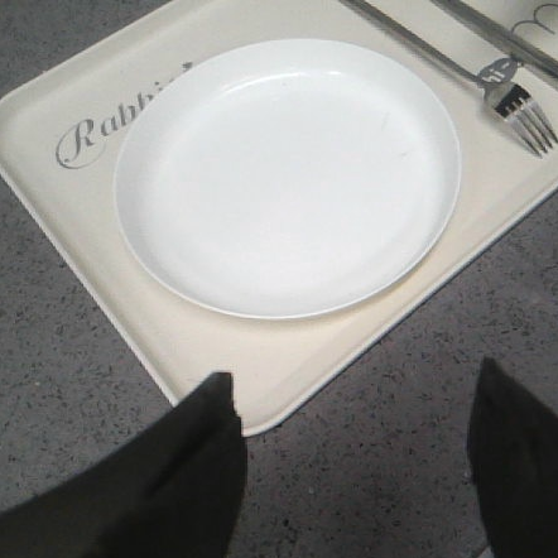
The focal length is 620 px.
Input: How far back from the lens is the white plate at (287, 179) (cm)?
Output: The depth is 35 cm.
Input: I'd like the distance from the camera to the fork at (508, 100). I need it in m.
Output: It's about 0.35 m away.
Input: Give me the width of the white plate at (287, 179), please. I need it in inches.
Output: It's about 7 in across.
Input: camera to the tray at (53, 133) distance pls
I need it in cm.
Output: Maybe 37 cm.
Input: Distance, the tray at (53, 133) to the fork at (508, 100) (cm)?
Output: About 27 cm, straight-line.
